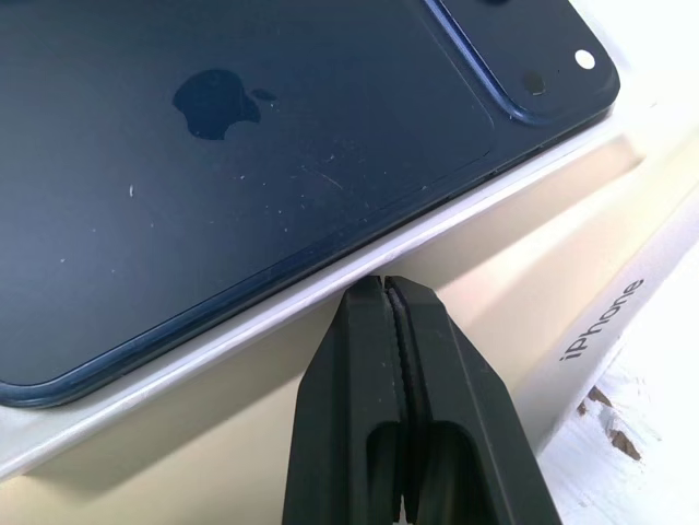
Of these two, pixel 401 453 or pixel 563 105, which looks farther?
pixel 563 105

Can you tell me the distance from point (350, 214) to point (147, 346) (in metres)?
0.045

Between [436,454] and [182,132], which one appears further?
[182,132]

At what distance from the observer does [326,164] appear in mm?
92

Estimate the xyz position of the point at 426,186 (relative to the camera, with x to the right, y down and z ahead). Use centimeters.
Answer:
(1.8, -1.6, 9.5)

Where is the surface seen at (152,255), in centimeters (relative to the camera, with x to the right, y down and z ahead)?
(-3.7, -0.1, 8.2)

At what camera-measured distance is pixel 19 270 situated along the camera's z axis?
0.076 meters

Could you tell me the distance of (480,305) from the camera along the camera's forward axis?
120 mm

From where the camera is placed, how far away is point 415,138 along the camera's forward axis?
3.85 inches

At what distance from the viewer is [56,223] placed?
0.081m

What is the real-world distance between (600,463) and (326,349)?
0.278 ft

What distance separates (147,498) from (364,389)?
0.220 ft

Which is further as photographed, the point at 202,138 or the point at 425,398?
the point at 202,138

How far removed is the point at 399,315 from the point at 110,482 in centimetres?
7.5

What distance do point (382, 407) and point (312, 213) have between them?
0.141ft

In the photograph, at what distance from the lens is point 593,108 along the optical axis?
113mm

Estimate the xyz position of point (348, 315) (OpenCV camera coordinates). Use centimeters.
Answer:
(0.1, 0.9, 7.4)

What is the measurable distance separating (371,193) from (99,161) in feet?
0.182

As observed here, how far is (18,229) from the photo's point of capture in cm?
7.8

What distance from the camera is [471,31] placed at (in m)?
0.111

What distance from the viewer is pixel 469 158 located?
9.9 centimetres
